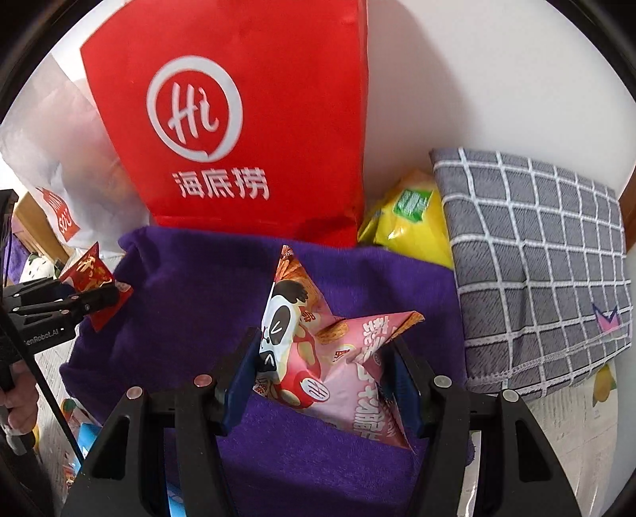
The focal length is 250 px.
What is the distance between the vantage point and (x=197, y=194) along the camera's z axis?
187mm

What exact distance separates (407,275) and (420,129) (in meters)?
0.16

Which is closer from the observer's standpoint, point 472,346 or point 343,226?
point 472,346

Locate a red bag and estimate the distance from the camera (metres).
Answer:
(247,127), 0.131 metres

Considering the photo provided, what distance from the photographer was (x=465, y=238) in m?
0.17

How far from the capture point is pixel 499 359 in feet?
0.43

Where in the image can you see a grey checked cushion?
(536, 271)

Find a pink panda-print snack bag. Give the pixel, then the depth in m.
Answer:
[318, 350], 0.093 m

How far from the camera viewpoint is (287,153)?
0.14 meters

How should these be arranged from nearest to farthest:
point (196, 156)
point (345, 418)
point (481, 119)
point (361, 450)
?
point (345, 418), point (361, 450), point (196, 156), point (481, 119)

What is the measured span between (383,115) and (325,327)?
0.705 ft

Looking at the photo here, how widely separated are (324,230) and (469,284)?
0.12m

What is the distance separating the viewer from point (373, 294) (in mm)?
197

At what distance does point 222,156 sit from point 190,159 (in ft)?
0.10

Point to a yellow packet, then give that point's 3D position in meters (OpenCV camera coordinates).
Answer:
[409, 222], at (0.073, -0.041, 0.197)

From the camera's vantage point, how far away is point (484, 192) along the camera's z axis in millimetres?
180

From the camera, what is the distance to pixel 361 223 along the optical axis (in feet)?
0.70

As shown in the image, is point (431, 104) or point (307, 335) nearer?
point (307, 335)

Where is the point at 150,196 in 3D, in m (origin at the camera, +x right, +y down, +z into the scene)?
(-0.178, -0.077, 0.198)

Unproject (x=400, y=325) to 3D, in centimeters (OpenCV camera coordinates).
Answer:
(3.2, 2.3, 9.7)

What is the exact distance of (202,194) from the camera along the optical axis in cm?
18.8
